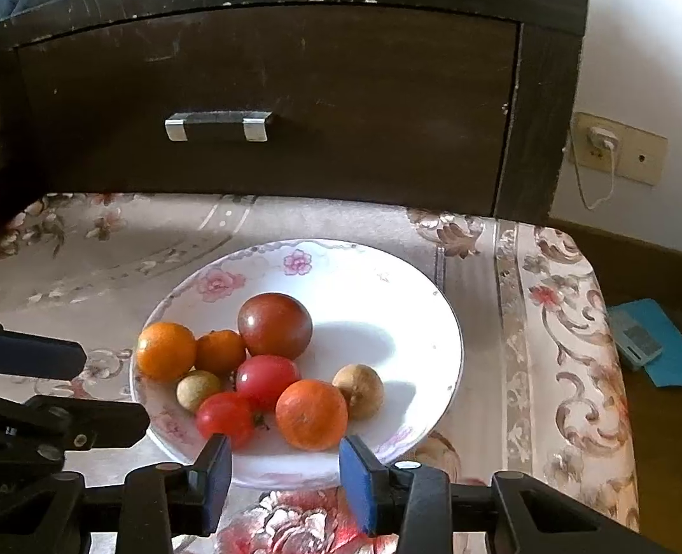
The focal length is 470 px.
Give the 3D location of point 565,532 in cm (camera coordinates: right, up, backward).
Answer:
(4.1, -4.3, -6.8)

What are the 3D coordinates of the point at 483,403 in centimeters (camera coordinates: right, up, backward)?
(8.3, -7.0, -25.5)

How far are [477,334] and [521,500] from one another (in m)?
0.23

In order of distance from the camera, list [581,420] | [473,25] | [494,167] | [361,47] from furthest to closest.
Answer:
[494,167] > [361,47] > [473,25] > [581,420]

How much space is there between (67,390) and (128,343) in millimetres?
56

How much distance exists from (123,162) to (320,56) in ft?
0.72

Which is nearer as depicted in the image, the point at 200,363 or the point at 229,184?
the point at 200,363

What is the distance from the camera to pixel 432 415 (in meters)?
0.21

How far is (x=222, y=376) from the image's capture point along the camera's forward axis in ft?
0.82

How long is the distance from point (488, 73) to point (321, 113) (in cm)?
13.2

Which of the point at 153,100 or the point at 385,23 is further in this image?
the point at 153,100

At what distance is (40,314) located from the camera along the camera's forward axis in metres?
0.32

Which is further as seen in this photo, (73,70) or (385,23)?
(73,70)

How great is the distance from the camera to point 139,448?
0.24 m

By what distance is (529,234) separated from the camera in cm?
36.5

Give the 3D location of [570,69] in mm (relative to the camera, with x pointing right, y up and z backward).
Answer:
(167, 152, -288)

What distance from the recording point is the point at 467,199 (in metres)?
0.37

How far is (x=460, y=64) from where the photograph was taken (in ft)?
1.02

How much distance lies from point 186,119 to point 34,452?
32.5 cm

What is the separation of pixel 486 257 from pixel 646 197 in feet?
1.82

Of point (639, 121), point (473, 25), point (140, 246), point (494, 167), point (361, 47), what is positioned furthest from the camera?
point (639, 121)

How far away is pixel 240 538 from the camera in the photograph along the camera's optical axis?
197 mm

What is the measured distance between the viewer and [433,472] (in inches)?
3.66
